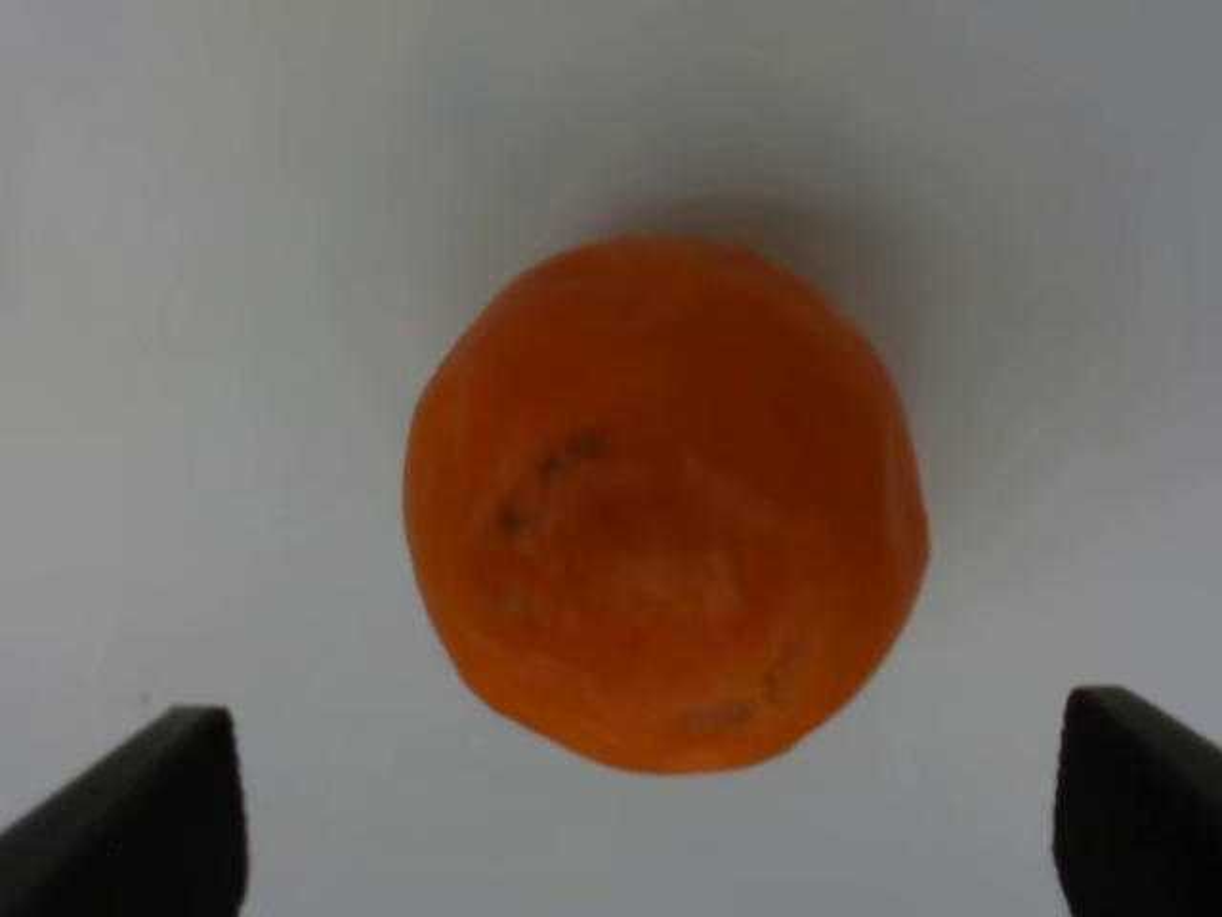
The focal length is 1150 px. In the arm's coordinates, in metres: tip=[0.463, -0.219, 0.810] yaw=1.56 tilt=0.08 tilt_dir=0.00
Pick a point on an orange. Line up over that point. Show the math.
Orange: at (663, 501)
Spot straight below the gripper: (644, 638)
Error right in the image ≈ 0.002 m
Error up in the image ≈ 0.016 m
Image right, in the arm's axes = (cos(yaw), sin(yaw)) = (cos(1.56), sin(1.56)) = (0.011, 1.000)
Image up, in the arm's axes = (-sin(yaw), cos(yaw)) = (-1.000, 0.011)
Move = error right × image right + error up × image up = 0.002 × (0.011, 1.000) + 0.016 × (-1.000, 0.011) = (-0.016, 0.002) m
New position = tip + move = (0.463, -0.219) + (-0.016, 0.002) = (0.447, -0.217) m
Length of the move = √((-0.016)² + 0.002²) = 0.016 m
Already lined up (within 0.02 m)? 0.016 < 0.02, so yes
